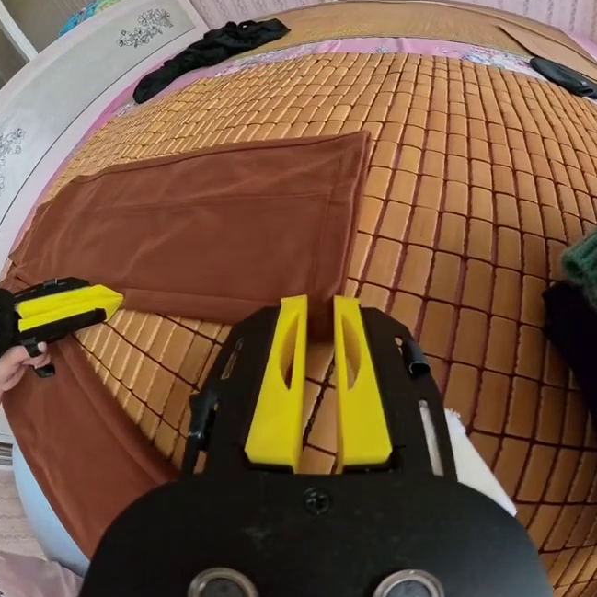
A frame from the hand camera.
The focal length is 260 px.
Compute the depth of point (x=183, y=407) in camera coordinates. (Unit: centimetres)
17.9 cm
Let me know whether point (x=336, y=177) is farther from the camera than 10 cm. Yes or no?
yes
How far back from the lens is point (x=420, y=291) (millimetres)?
161 mm
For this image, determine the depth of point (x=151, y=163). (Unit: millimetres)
354 mm
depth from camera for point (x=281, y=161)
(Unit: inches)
9.8 in
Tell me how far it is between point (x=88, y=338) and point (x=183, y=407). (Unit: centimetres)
17.6 cm
